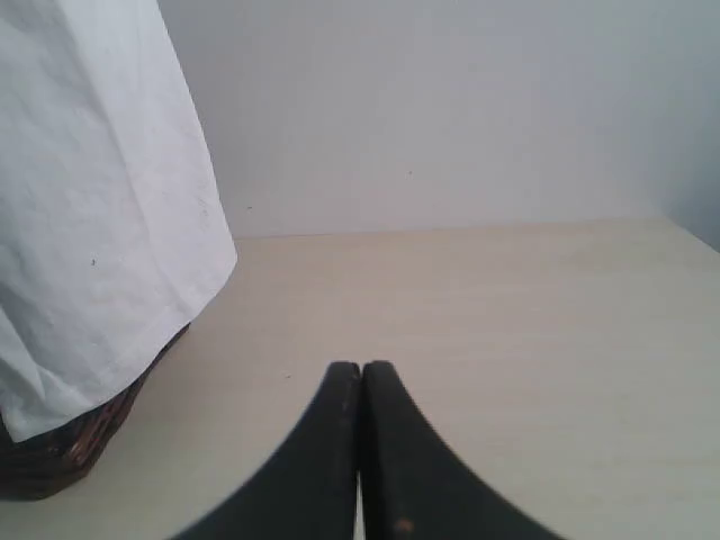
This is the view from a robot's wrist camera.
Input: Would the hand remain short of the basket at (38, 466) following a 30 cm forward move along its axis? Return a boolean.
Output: false
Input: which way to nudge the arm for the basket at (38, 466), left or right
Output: left
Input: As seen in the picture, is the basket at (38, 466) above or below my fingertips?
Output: below
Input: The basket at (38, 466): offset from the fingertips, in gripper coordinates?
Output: left: 20.1 cm, down: 17.9 cm, forward: 18.5 cm
